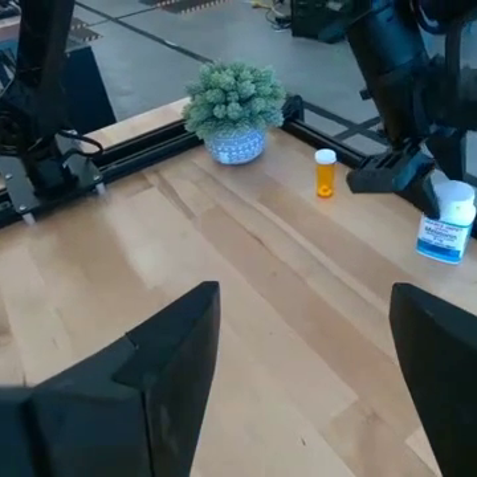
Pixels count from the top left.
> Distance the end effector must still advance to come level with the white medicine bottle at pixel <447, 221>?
Approx. 0.314 meters.
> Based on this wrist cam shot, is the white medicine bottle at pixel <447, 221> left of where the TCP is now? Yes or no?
No.
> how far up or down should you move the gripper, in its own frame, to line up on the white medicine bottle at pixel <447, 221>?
0.085 meters down.
